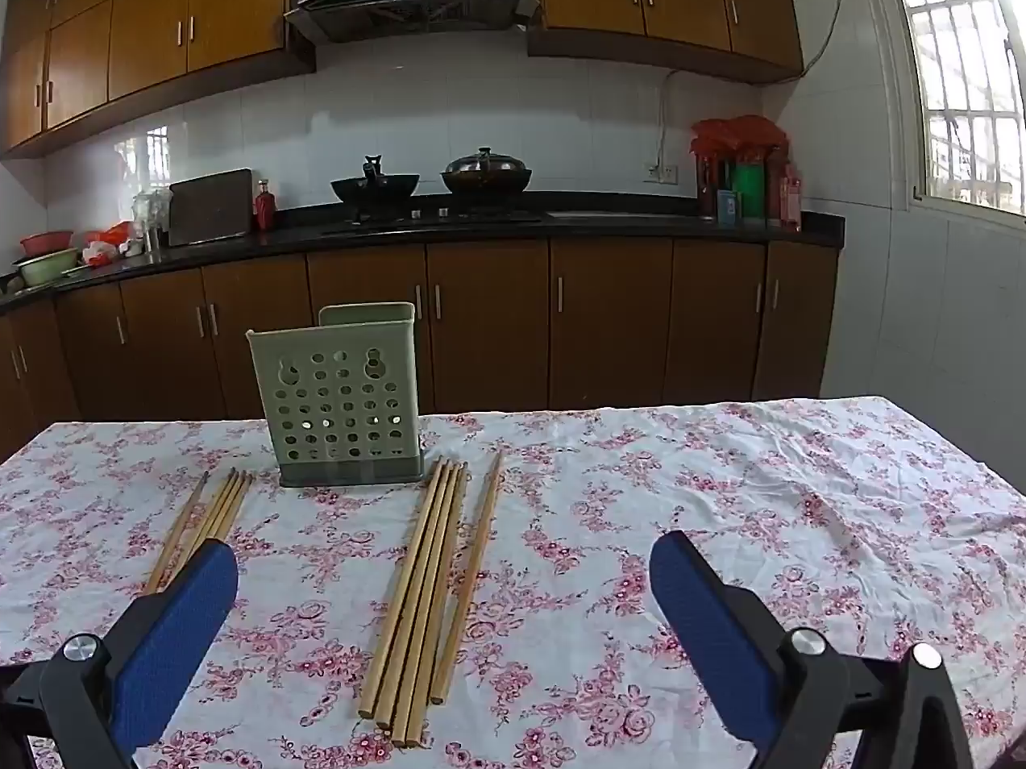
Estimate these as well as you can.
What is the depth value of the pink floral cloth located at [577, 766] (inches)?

Looks like 6.9 inches.

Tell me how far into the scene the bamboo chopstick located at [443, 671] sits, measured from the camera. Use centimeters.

The bamboo chopstick located at [443, 671] sits about 23.6 centimeters away.

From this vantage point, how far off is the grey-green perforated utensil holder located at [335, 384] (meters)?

The grey-green perforated utensil holder located at [335, 384] sits about 0.381 meters away.

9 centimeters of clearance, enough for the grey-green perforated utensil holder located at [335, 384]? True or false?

False

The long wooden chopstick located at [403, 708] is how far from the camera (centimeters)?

Close to 21.4 centimeters.

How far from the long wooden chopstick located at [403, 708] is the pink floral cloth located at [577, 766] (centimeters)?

Roughly 9.1 centimeters.

